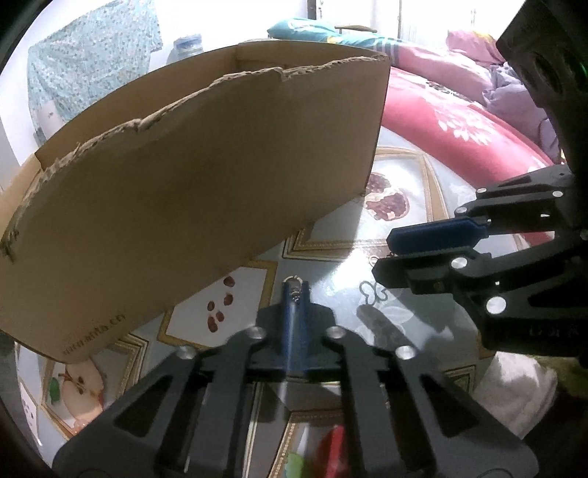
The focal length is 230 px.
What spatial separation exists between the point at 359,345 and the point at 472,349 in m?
0.101

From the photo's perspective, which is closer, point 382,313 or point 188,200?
point 188,200

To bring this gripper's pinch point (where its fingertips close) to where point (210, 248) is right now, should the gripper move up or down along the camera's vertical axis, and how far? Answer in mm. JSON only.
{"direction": "up", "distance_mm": 27}

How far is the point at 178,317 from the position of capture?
122 mm

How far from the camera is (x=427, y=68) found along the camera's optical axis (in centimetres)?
40.2

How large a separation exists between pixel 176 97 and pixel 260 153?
21.6cm

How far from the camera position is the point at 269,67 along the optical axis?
18.7cm

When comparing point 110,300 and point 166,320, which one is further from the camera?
point 166,320

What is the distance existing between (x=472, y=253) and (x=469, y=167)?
0.700ft

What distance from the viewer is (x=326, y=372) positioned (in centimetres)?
6.5

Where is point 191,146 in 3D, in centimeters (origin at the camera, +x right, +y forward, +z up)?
(-3.8, 7.2, 3.2)

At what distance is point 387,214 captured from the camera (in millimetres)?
169

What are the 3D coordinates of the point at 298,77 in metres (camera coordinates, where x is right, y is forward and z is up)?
(0.001, 0.078, 0.065)

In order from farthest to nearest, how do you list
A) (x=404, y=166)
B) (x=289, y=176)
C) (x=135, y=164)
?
(x=404, y=166), (x=289, y=176), (x=135, y=164)

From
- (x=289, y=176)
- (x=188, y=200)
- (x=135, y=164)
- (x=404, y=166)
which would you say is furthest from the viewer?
(x=404, y=166)

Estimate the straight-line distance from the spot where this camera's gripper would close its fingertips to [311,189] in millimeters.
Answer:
63

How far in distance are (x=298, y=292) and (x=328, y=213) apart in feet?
0.254

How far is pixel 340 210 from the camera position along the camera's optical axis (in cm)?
17.4

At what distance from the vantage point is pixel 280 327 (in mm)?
86

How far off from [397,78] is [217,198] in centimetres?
49.7

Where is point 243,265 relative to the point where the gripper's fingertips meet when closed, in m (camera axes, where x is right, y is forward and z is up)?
(-0.035, 0.015, 0.014)

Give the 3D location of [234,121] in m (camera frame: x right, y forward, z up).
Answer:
(-0.023, 0.076, 0.043)

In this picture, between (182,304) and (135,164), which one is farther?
(182,304)

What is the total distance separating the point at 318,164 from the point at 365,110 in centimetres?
4.5

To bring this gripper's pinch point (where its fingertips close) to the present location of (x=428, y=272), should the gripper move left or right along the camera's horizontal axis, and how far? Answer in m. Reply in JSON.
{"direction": "right", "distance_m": 0.058}

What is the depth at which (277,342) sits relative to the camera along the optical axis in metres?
0.077

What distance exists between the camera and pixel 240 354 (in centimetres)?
6.6
